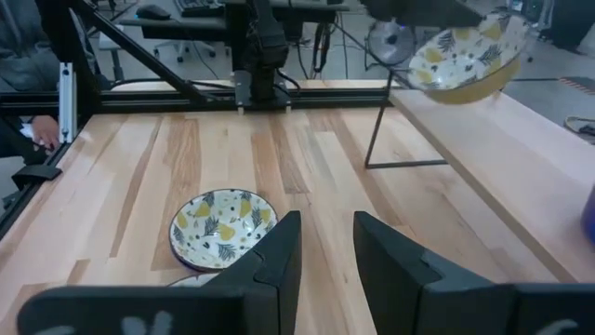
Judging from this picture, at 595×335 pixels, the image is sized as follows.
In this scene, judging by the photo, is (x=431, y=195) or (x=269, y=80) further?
(x=269, y=80)

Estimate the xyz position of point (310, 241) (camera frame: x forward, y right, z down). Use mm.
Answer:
(408, 17, 98)

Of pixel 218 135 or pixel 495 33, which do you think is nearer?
pixel 495 33

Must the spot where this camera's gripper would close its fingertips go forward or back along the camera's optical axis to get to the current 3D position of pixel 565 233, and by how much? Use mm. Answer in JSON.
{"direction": "forward", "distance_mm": 136}

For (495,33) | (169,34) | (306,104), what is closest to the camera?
(495,33)

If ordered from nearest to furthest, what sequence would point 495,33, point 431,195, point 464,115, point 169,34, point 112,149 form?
point 495,33
point 464,115
point 431,195
point 112,149
point 169,34

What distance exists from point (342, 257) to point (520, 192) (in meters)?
0.208

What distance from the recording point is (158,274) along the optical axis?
0.352 metres

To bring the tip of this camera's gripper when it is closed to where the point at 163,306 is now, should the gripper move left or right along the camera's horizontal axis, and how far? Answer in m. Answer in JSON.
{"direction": "left", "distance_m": 0.027}

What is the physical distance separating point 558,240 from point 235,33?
108.3cm

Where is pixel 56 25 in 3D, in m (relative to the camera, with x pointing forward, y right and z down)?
(0.523, -0.425, -0.251)

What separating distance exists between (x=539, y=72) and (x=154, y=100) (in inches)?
192.05

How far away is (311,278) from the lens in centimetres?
36.3

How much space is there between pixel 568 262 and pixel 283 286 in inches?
10.29

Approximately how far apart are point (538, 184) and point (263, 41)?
495 millimetres

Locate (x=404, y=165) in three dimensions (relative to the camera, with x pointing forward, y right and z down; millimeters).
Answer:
(567, 200, -7)

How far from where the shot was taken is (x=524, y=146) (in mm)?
356

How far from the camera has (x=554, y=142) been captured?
14.49 inches

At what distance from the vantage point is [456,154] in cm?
33.0

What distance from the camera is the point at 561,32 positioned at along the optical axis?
436.5cm

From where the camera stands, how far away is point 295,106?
0.720 m

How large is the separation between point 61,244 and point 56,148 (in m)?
0.236

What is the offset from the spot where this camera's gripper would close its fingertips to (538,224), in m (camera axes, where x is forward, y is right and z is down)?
(0.142, 0.192, 0.028)

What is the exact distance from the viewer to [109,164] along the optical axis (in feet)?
1.665

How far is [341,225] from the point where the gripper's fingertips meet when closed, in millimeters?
336

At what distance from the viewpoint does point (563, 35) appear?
4.368 meters

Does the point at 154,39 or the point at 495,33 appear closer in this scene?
the point at 495,33
